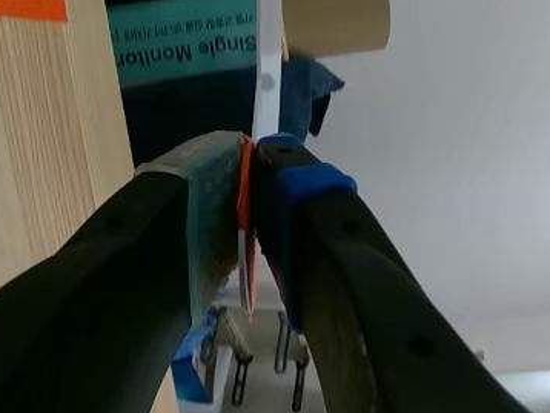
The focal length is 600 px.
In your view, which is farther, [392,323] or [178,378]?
[178,378]

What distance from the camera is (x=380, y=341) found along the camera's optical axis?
0.068 m

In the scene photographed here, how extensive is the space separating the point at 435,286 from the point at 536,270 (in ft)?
1.078

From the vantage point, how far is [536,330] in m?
2.244

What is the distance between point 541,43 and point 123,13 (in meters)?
0.855

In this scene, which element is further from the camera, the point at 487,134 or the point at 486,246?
the point at 486,246

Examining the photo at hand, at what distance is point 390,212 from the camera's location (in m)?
1.615

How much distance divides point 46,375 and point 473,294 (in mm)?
2149

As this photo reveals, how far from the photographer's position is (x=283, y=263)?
0.105m

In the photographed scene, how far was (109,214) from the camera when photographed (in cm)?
9.1

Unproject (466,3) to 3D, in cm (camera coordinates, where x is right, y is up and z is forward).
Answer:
(32.8, 34.7, 98.3)

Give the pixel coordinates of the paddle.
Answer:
(269,23)

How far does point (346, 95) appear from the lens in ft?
3.953

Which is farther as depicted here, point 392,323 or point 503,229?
point 503,229

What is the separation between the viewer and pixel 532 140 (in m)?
1.317

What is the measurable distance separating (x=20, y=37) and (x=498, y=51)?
3.168 feet

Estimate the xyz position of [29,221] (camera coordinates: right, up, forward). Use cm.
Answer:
(-12.3, -0.7, 31.1)

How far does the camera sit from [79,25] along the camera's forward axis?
375 mm
